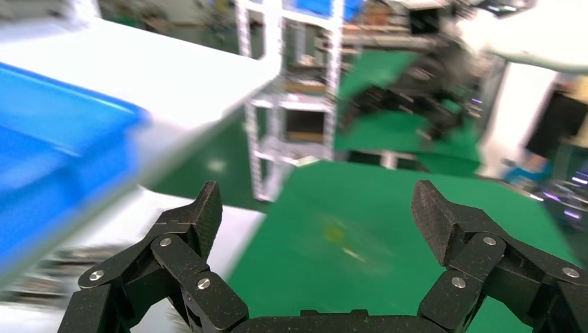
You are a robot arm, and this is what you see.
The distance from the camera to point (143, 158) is 34.0 centimetres.
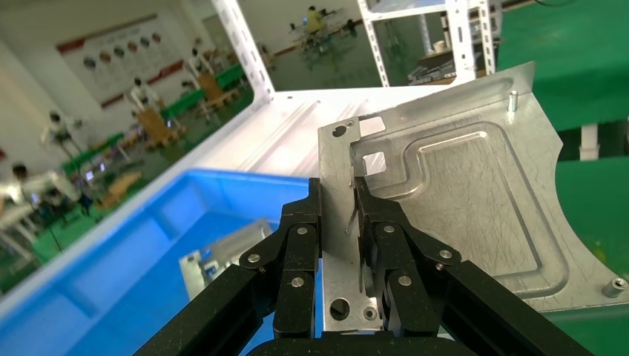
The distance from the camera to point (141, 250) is 43.9 centimetres.
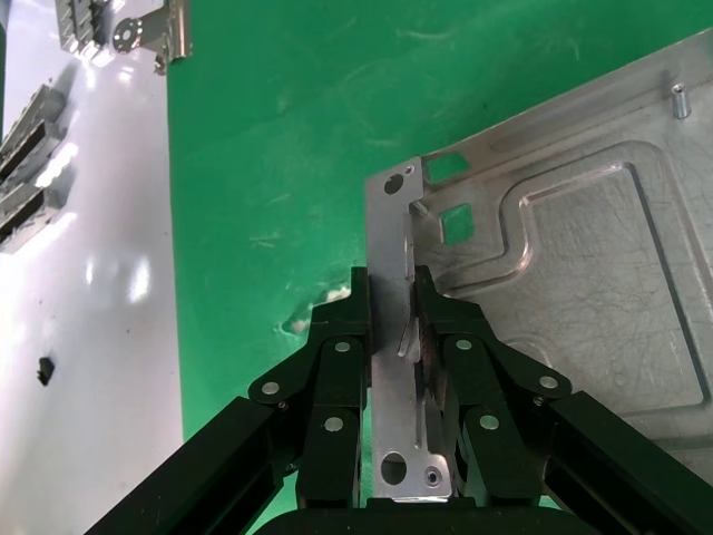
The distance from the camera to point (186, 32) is 31.8 centimetres.
